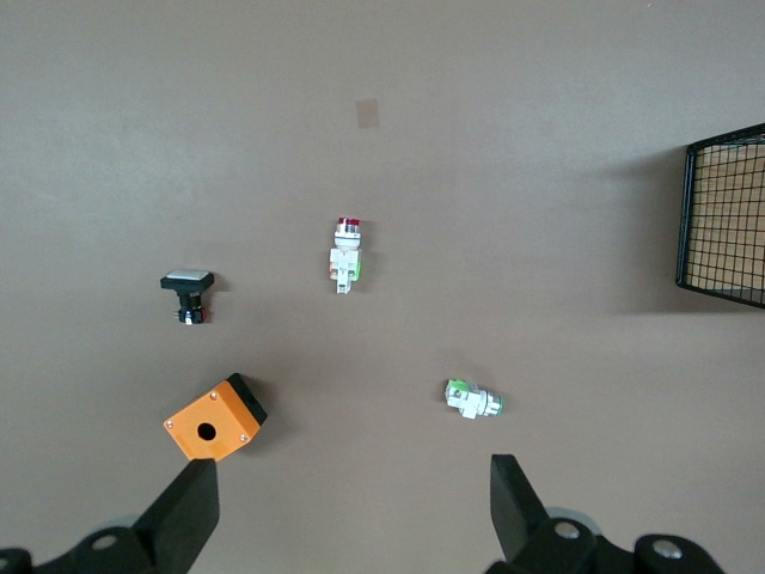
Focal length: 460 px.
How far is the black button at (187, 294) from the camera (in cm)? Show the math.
Actual size ≈ 6.3 cm
Edges: (187, 270), (187, 323)
Size in the image = 323 − 270 = 53 px
Distance from the camera = focal length × actual size ÷ size in the image = 460 × 6.3 ÷ 53 = 54.7 cm
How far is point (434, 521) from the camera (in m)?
0.59
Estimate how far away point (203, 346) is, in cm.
57.1
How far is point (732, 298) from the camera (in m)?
0.46
